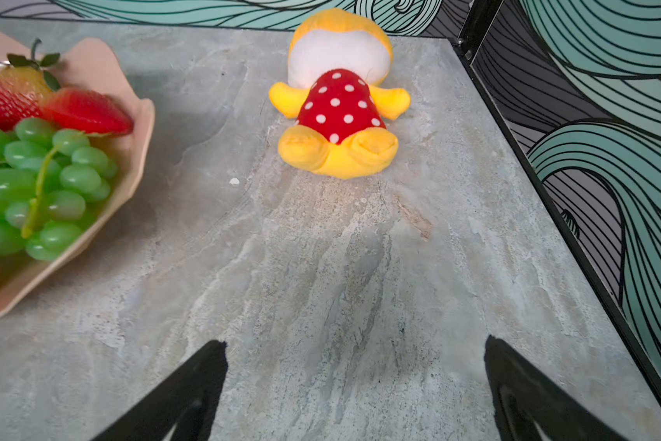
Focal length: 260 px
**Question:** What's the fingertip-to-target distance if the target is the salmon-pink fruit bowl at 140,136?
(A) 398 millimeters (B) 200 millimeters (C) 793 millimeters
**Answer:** B

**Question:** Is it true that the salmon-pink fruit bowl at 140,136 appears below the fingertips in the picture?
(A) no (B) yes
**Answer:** A

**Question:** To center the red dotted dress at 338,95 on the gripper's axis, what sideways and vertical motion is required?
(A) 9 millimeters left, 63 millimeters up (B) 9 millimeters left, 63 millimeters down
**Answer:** A

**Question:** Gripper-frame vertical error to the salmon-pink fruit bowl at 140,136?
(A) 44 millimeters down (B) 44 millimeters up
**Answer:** B

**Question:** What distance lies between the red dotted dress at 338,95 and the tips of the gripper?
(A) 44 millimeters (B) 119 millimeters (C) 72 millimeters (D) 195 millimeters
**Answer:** D

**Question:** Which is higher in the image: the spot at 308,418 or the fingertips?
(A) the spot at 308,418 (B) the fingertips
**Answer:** B

